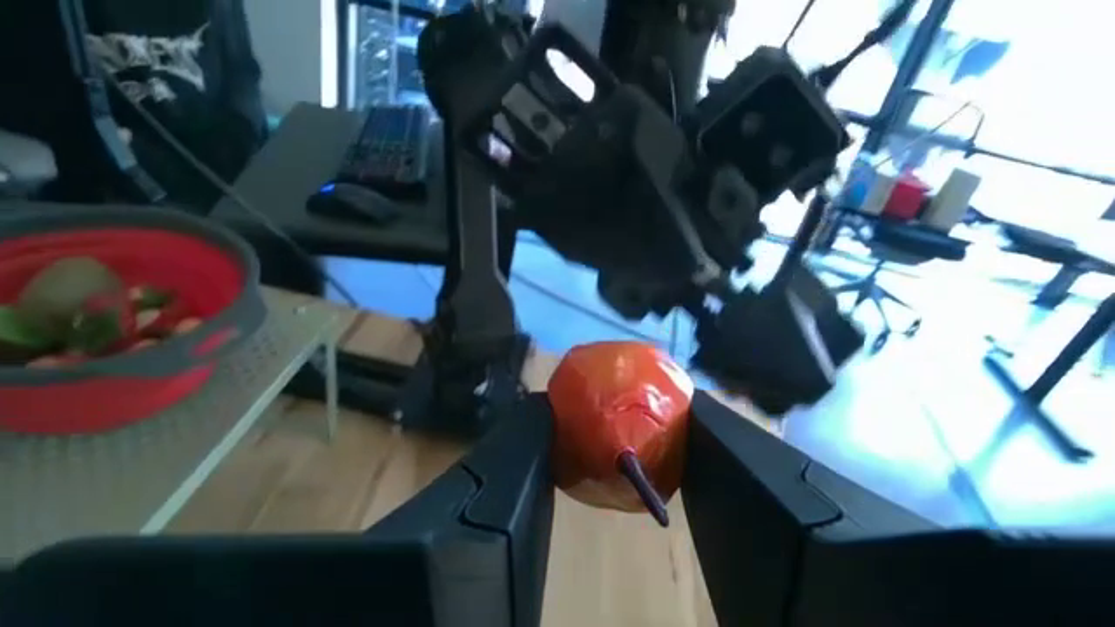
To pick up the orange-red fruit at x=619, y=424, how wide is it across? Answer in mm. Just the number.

22

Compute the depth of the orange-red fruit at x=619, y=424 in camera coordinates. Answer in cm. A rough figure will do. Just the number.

9

